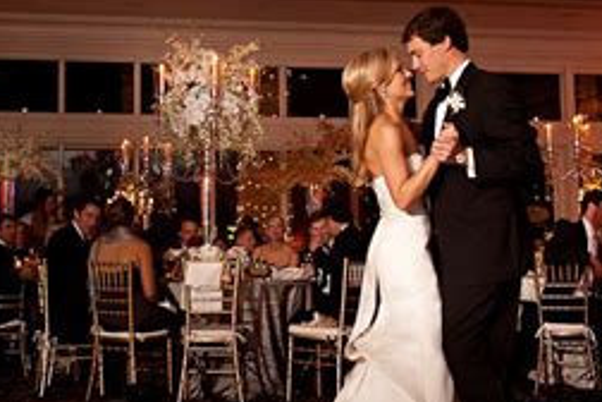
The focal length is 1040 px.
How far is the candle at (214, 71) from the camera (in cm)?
836.3
